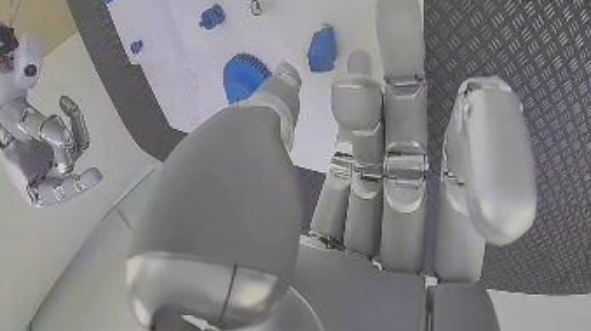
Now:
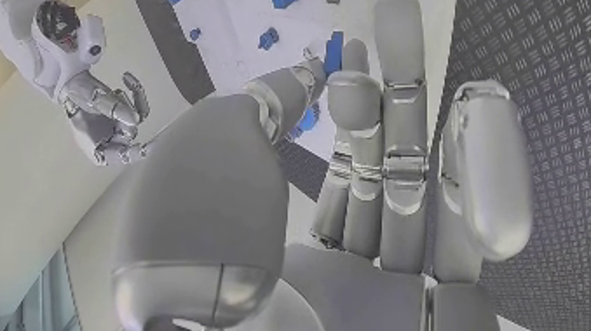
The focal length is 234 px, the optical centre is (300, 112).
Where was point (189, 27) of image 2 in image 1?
[129, 39]
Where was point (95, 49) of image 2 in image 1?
[30, 69]
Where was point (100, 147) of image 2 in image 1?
[33, 183]
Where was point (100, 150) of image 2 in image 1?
[33, 187]
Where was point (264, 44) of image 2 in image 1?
[206, 23]
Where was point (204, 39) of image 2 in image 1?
[148, 53]
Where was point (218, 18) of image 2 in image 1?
[159, 17]
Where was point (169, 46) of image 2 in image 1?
[120, 84]
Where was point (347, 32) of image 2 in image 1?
out of view
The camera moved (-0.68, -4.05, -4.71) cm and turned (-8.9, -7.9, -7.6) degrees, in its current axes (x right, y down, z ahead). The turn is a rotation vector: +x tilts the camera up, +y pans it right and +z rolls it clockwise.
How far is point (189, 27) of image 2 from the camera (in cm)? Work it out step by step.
Match in image 1: (129, 39)
Lens distortion: too large to triangulate
Estimated depth ≈ 33.0 cm
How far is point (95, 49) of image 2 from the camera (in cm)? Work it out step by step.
Match in image 1: (30, 69)
Lens distortion: too large to triangulate
Estimated depth ≈ 25.0 cm
